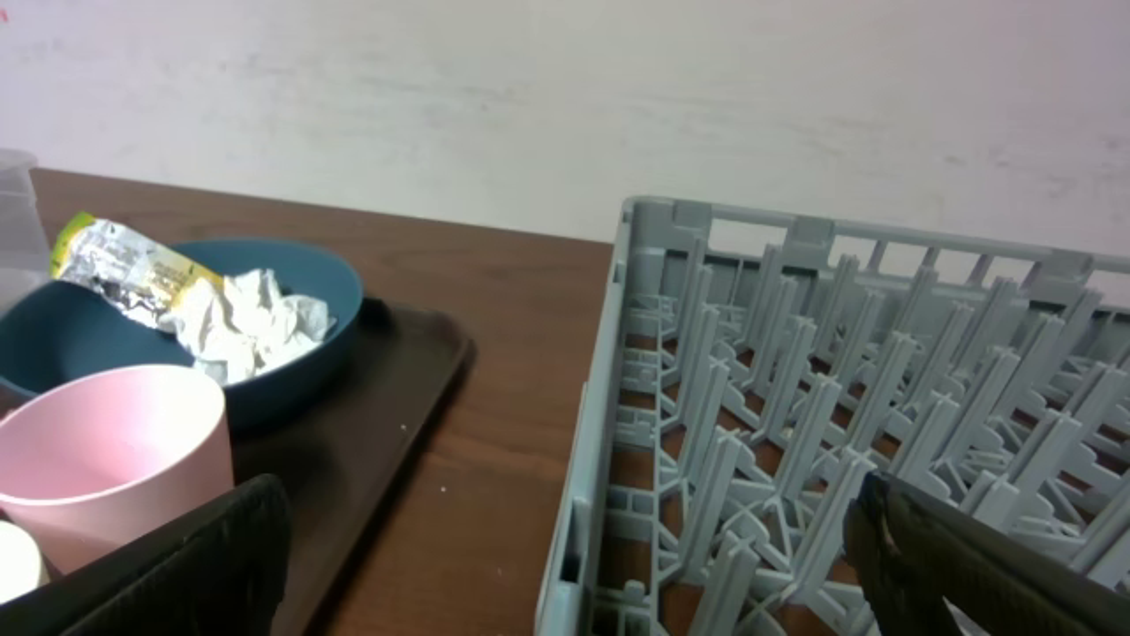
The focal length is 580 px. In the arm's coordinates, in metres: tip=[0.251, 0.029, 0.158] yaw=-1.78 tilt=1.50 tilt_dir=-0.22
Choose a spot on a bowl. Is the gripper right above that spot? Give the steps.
Bowl: at (67, 336)
Going straight down, the gripper lands: below the picture
Error right in the picture ~ -0.303 m
Error up in the picture ~ 0.239 m
Picture right, in the arm's axes = (cos(yaw), sin(yaw)) = (cos(-1.78), sin(-1.78)) = (-0.208, -0.978)
Picture up, in the arm's axes = (-sin(yaw), cos(yaw)) = (0.978, -0.208)
Move = error right * picture right + error up * picture up = -0.303 * (-0.208, -0.978) + 0.239 * (0.978, -0.208) = (0.297, 0.247) m
Target = tip + move = (0.251, 0.029) + (0.297, 0.247) = (0.548, 0.276) m
Distance to move = sqrt(0.297**2 + 0.247**2) = 0.386 m
Lined up (within 0.02 m)? 0.386 >= 0.02, so no
